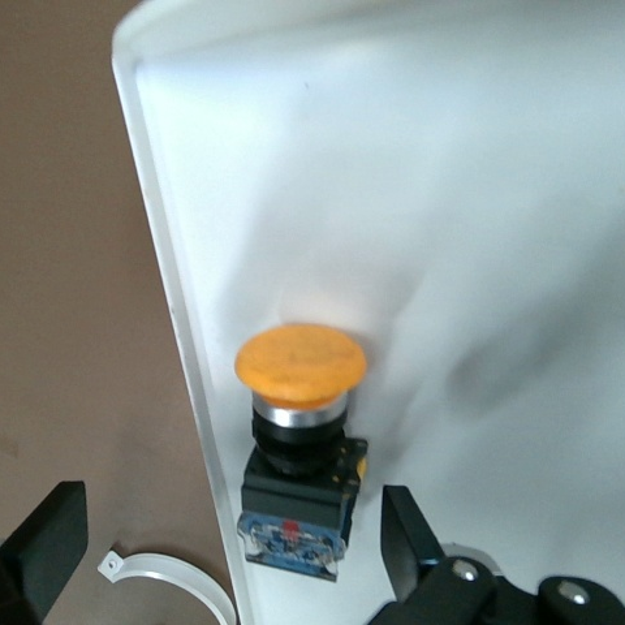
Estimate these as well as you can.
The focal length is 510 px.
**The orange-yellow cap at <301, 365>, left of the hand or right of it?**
right

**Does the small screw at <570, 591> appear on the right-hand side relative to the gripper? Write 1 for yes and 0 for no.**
1

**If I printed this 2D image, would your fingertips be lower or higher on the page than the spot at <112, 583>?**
higher

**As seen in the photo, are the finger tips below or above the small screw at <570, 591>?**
above

